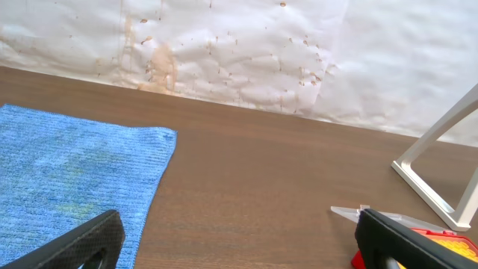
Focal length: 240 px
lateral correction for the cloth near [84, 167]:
left
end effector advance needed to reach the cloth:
192 millimeters
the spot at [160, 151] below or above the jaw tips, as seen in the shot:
above
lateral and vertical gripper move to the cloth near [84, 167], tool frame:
219 millimeters to the left / 113 millimeters down
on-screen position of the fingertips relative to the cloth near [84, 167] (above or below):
below
